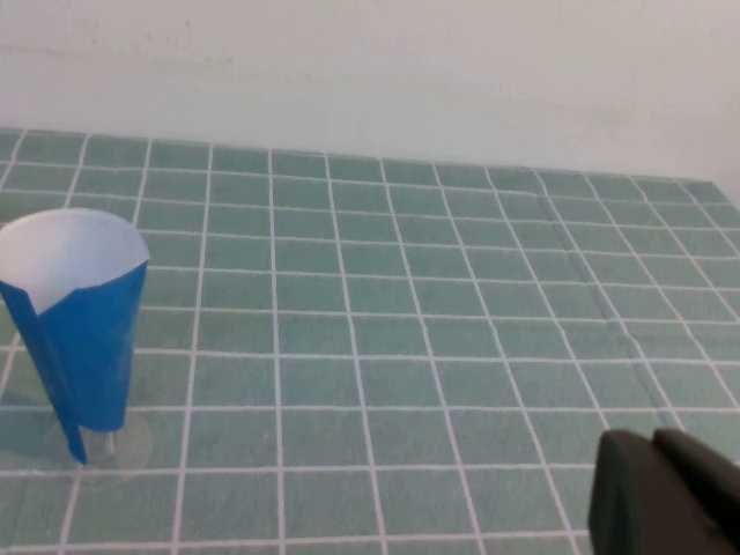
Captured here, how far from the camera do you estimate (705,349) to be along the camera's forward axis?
513mm

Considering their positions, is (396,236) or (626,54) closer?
(396,236)

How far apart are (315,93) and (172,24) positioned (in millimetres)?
124

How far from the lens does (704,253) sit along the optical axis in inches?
24.09

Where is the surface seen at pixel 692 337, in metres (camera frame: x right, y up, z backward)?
(0.245, -0.037, -0.522)

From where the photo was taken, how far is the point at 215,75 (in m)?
0.575

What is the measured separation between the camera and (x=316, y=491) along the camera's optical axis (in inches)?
14.44

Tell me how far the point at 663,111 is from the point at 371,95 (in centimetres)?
27.8

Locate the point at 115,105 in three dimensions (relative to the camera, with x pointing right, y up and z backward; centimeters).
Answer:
(-20.3, 15.0, -58.0)

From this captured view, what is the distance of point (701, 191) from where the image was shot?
0.700 meters

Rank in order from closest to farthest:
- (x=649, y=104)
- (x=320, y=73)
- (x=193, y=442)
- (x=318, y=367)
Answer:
(x=193, y=442) → (x=318, y=367) → (x=320, y=73) → (x=649, y=104)

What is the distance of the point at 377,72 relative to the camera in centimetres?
59.1

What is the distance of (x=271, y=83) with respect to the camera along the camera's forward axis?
0.586 metres

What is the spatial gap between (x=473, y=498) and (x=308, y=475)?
0.297ft

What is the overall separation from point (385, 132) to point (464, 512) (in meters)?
0.368

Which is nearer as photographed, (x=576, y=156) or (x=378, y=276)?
(x=378, y=276)

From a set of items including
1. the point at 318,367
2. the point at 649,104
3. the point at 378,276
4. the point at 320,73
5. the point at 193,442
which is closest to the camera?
the point at 193,442

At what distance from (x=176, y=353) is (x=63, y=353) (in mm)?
138

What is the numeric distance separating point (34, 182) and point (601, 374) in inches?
17.04

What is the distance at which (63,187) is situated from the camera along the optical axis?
52.7cm

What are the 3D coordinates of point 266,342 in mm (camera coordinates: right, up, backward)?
(-60, -35, -442)

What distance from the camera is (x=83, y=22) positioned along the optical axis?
534 millimetres

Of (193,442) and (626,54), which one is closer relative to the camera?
(193,442)
